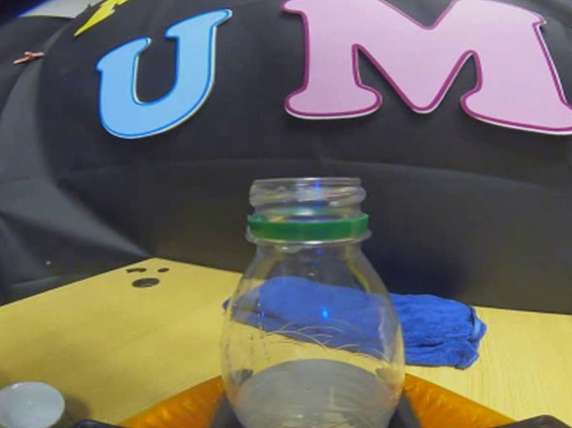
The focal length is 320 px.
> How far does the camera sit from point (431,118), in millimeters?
310 millimeters
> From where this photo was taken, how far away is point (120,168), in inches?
20.5 inches
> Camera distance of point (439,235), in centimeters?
34.7 centimeters
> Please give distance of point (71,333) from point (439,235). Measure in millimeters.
495 millimeters
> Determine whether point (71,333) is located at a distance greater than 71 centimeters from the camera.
no
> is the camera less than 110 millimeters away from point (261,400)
yes
